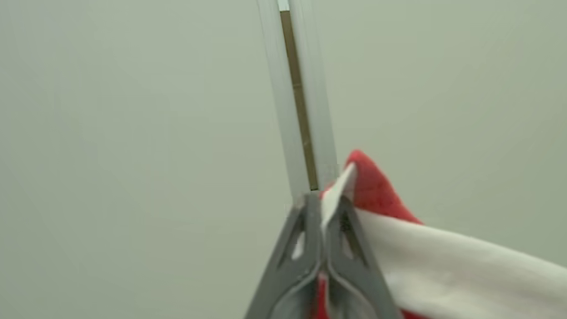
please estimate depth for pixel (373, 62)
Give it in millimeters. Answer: approximately 664 mm
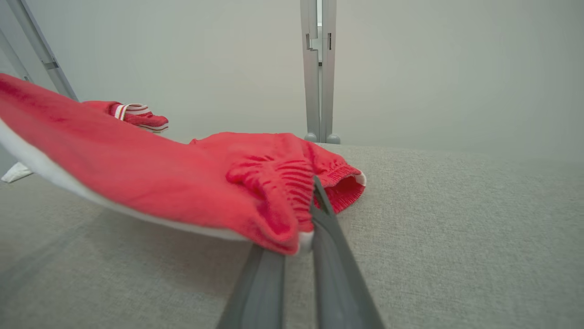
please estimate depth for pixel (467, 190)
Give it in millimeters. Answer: approximately 248 mm
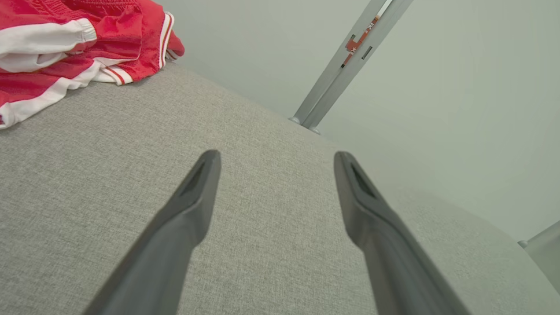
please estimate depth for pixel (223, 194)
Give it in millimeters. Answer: approximately 269 mm
